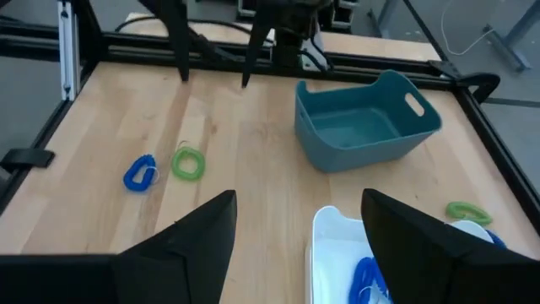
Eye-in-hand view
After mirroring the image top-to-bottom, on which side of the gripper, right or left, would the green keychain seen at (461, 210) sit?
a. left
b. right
b
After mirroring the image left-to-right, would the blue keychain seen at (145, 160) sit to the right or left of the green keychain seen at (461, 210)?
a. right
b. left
a
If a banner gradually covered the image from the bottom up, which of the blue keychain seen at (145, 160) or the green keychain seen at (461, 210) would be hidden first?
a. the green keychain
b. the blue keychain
a
